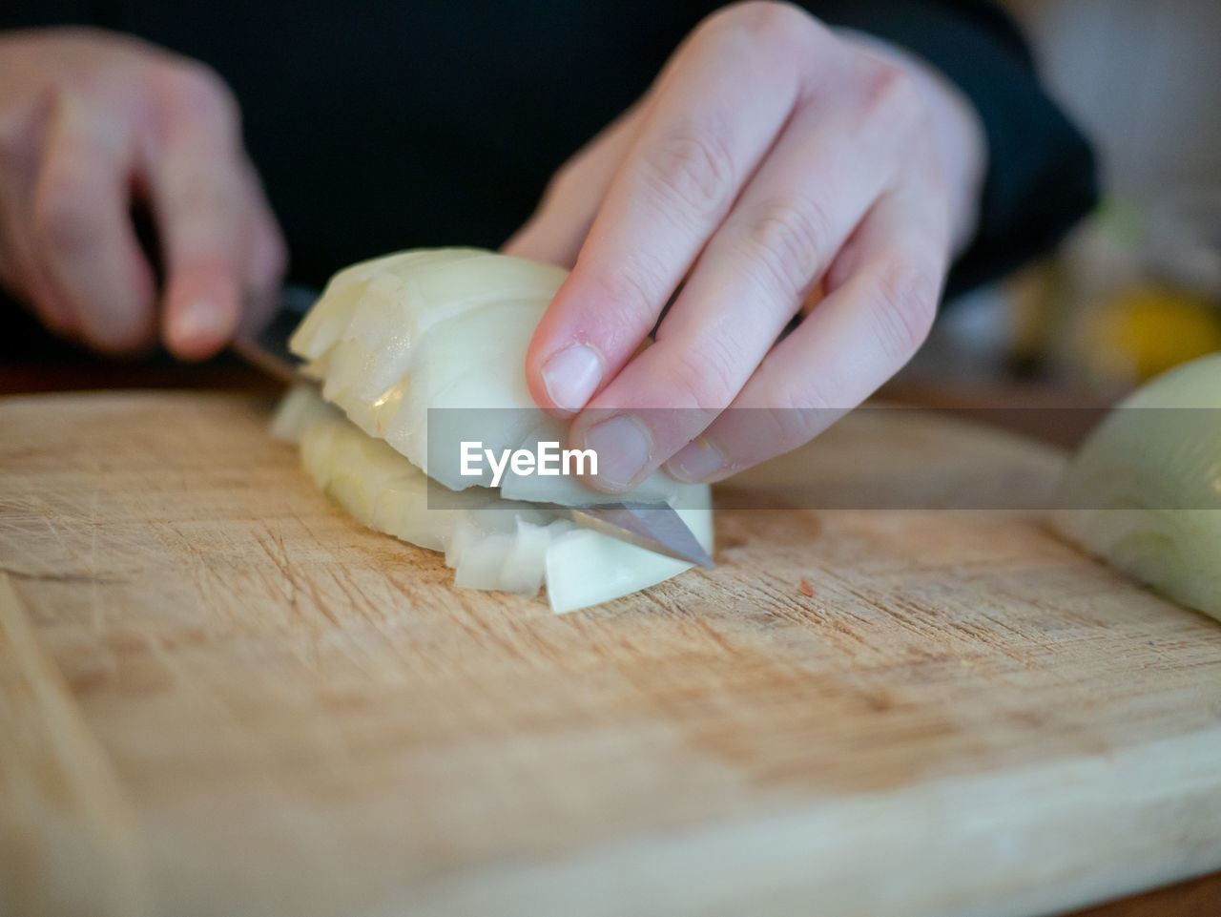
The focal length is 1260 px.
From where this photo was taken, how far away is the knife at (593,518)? About 223 millimeters from the camera.
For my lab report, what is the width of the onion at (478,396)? About 78 millimeters, judging by the image.
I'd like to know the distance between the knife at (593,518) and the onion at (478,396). About 30 millimeters.
